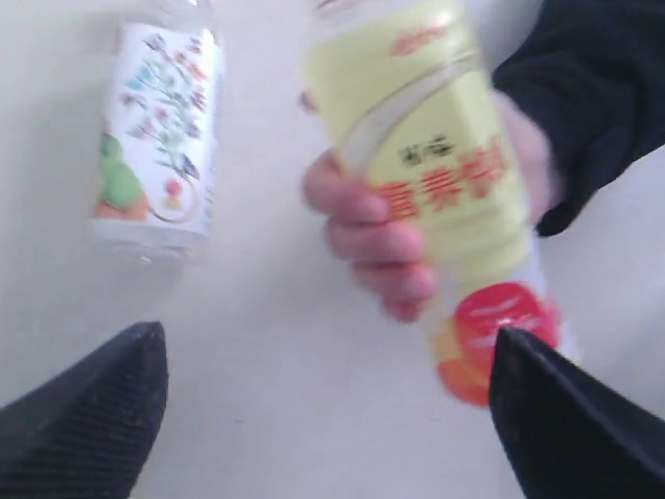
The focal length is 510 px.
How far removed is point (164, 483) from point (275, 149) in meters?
0.221

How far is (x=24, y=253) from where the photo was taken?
0.308 meters

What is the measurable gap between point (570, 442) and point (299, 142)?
0.979 feet

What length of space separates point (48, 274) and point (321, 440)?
0.649ft

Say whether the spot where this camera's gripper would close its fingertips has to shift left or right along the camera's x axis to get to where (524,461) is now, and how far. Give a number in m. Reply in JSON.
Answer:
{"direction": "right", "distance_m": 0.037}

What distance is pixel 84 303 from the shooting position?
0.312m

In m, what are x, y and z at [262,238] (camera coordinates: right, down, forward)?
(-0.046, 0.008, 0.345)

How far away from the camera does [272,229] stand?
34.8cm

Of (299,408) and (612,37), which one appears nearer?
(612,37)

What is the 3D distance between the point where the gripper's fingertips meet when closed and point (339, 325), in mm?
231

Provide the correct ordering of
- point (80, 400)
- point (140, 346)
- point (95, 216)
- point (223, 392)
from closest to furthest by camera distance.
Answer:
point (80, 400), point (140, 346), point (95, 216), point (223, 392)

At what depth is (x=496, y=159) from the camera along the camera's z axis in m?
0.179

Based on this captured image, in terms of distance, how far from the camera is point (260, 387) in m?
0.329

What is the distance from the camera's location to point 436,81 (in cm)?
17.1

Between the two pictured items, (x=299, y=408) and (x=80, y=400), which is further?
(x=299, y=408)

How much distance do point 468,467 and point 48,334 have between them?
0.283 m

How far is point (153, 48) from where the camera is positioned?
27.9cm

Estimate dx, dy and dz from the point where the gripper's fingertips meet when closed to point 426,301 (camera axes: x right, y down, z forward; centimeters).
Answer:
(3.5, -0.3, 7.8)

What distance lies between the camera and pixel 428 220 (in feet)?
0.612

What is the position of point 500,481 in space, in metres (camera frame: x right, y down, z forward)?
(0.117, 0.176, 0.356)

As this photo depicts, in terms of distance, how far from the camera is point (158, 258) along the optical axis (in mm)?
327

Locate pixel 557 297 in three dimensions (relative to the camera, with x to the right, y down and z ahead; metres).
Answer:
(0.172, 0.054, 0.390)

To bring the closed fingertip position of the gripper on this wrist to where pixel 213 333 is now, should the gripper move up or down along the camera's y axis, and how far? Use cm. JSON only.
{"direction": "down", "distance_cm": 3.6}

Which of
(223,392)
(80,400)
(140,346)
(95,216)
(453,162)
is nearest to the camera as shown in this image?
(80,400)

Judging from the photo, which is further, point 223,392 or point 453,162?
point 223,392

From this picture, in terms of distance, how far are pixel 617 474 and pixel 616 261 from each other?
1.259 feet

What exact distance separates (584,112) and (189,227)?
0.723 ft
